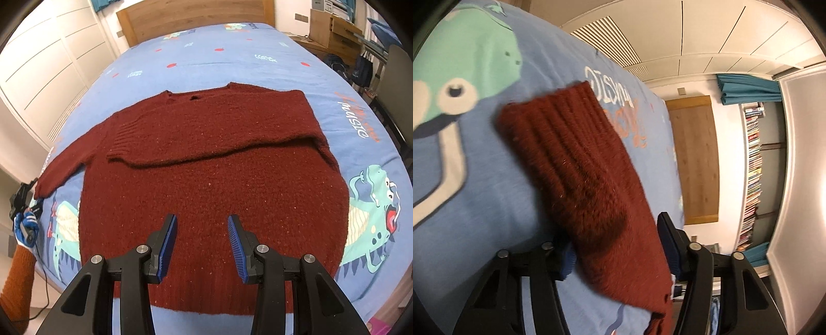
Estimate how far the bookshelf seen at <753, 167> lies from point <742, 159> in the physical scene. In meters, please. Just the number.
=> 0.25
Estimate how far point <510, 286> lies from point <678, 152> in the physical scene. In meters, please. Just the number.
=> 1.96
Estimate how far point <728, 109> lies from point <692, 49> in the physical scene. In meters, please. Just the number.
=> 1.14
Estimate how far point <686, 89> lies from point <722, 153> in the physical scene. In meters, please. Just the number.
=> 0.90
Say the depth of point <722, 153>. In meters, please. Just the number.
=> 1.67
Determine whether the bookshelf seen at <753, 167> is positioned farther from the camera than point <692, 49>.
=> yep
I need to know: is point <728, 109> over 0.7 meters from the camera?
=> yep
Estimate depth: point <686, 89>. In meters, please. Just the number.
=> 1.60
